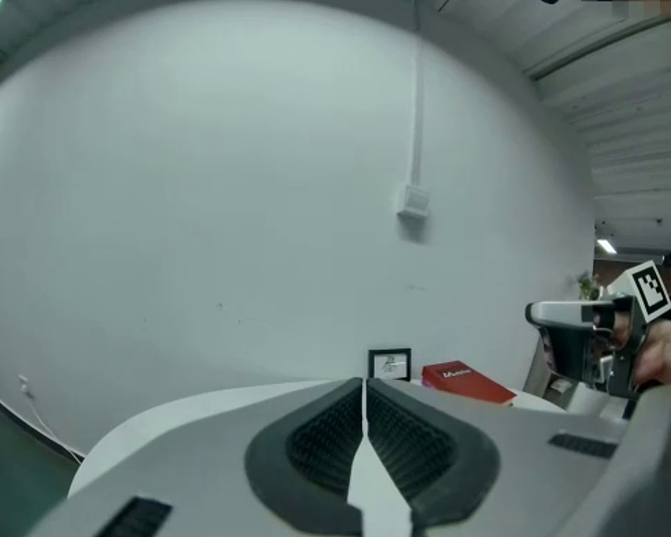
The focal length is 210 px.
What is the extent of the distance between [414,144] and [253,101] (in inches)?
20.75

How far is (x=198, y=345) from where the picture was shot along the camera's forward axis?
0.53 m

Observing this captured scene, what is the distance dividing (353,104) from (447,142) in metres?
0.37

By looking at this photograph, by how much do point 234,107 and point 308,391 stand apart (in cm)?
74.5

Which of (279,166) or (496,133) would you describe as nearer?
(279,166)

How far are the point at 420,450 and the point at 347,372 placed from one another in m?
0.62

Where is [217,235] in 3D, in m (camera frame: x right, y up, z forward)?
(-0.319, 0.091, 0.527)

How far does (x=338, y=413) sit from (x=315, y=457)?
21mm

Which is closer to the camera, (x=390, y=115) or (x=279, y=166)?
(x=279, y=166)

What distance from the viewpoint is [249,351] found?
1.814ft

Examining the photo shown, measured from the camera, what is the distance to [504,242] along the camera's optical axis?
2.351 feet

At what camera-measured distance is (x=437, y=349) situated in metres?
0.67

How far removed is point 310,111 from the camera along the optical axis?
550 millimetres

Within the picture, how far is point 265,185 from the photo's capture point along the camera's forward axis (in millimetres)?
543

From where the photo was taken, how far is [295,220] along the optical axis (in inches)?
22.18

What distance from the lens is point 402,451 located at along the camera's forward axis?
0.211 ft

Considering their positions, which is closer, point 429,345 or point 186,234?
point 186,234

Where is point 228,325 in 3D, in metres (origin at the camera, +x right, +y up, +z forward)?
(-0.302, -0.158, 0.541)

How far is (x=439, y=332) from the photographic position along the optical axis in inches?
26.38

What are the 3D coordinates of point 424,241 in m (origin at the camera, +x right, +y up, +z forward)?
(0.290, 0.093, 0.638)

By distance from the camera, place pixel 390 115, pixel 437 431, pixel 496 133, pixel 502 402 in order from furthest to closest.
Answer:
pixel 496 133, pixel 390 115, pixel 502 402, pixel 437 431

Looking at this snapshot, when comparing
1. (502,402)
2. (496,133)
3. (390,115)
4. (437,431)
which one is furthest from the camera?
(496,133)

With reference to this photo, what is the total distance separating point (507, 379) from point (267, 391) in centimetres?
115.8
